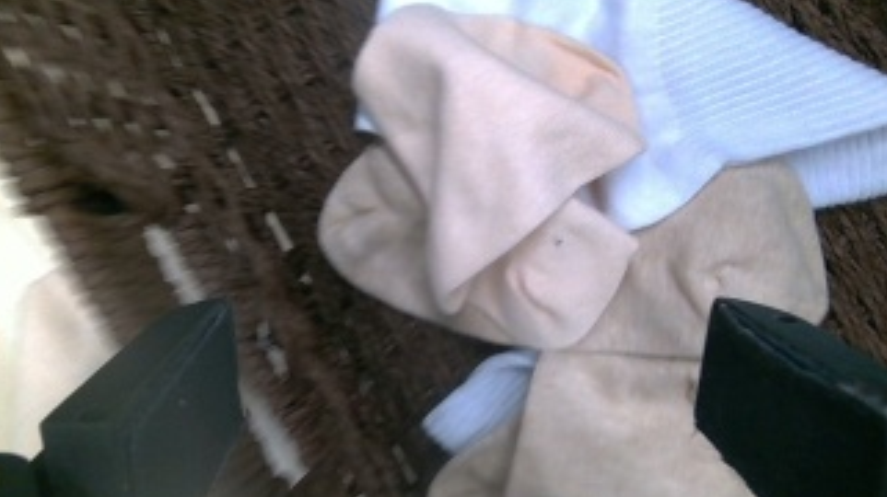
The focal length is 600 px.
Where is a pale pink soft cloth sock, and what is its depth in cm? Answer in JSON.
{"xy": [460, 230], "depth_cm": 17.3}
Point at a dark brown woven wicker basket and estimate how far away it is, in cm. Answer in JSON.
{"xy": [153, 75], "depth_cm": 17.6}
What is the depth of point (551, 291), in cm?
18.2
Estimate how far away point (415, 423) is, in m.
0.222
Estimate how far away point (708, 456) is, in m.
0.193
